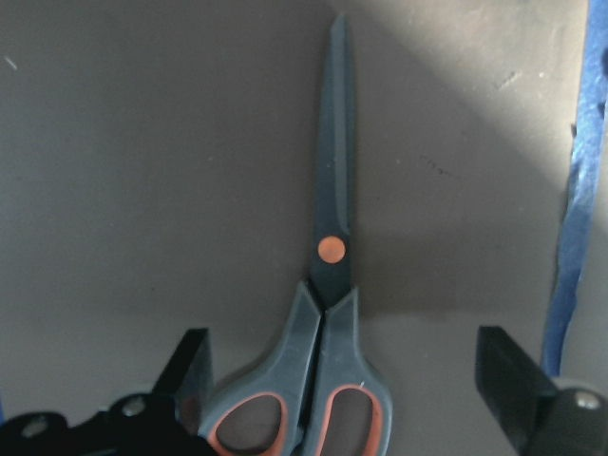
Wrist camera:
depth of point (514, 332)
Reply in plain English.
17.5 cm.
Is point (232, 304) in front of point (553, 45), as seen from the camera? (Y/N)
N.
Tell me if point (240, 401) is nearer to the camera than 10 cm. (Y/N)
N.
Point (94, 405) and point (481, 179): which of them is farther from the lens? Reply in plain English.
Point (94, 405) is the more distant one.
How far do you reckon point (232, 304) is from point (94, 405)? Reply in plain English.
The distance is about 7.8 cm.
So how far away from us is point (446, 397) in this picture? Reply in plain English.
It's 18.3 cm away.
